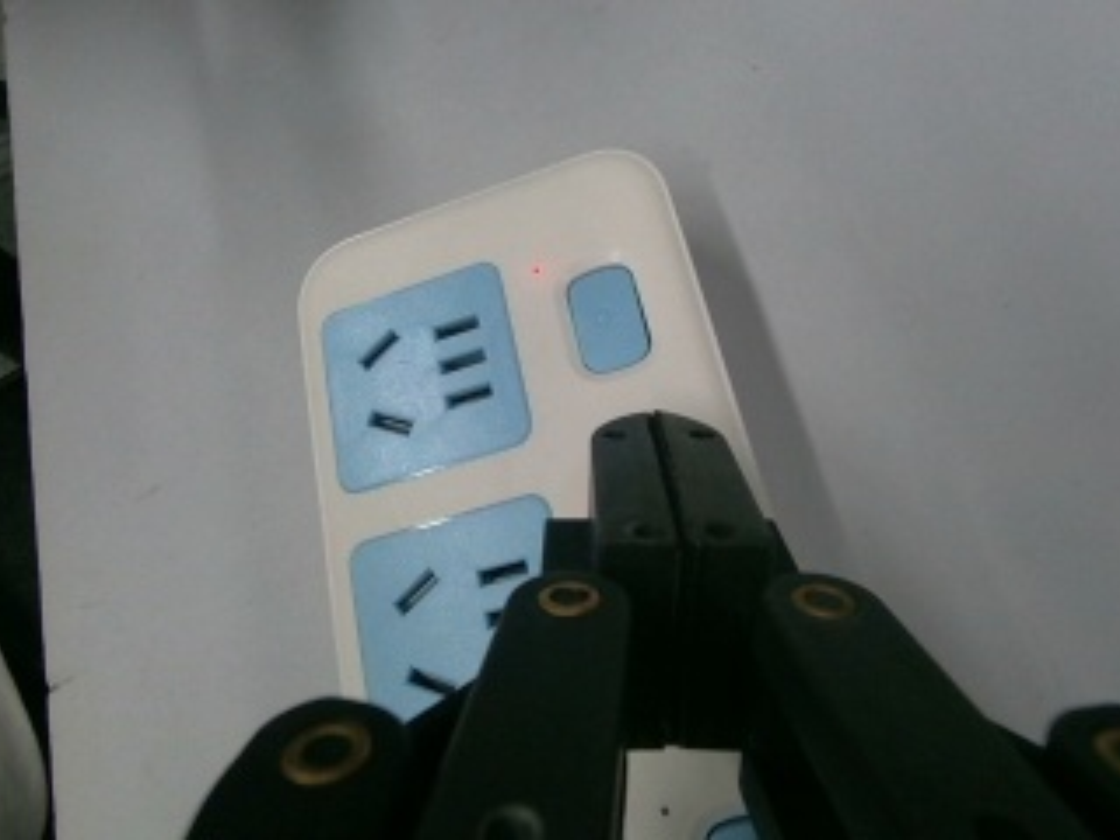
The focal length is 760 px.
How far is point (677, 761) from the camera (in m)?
0.10
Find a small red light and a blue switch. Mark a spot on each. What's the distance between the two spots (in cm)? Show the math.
Small red light: pixel (537, 271), depth ≈ 12.9 cm
Blue switch: pixel (607, 316), depth ≈ 12.3 cm
Gap in the image plane ≈ 1.4 cm
Depth gap = 12.9 - 12.3 = 0.6 cm
Total distance = √(gap in the image plane² + depth gap²) = √(1.4² + 0.6²) = 1.5 cm
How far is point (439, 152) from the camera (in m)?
0.18
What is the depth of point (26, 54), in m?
0.23
